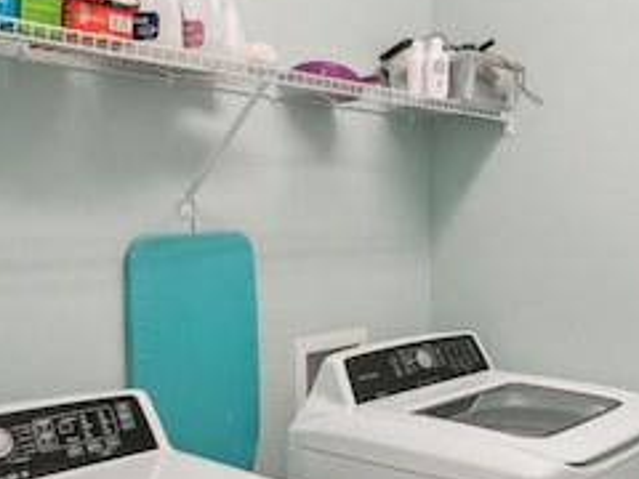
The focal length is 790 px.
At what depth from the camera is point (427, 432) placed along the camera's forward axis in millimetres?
1661

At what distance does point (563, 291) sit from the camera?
2.18m

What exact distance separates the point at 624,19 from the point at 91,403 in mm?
1580

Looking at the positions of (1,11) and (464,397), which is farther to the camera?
(464,397)

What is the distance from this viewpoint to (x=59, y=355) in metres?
1.80

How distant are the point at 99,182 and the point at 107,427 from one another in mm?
524

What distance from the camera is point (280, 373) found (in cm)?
215

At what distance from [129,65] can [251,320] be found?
68 cm

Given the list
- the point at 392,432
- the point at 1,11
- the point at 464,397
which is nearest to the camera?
the point at 1,11

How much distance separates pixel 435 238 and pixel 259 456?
0.87 meters

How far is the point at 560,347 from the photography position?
86.1 inches

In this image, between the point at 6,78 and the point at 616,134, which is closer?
the point at 6,78

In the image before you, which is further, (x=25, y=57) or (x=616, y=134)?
(x=616, y=134)

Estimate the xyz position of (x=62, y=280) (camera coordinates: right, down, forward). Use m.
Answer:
(-0.50, 0.08, 1.80)

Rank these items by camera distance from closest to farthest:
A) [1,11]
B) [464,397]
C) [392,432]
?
[1,11] < [392,432] < [464,397]

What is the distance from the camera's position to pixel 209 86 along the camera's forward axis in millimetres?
1959

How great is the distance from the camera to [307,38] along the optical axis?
2202 mm

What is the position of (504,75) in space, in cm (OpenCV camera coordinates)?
(55, -48, 226)

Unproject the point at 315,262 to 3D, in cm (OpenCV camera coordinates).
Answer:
(1, 6, 223)

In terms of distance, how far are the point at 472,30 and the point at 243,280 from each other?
1.08m

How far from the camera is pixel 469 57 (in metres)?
2.18

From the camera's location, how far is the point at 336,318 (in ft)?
7.49

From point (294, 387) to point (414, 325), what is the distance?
0.51 m
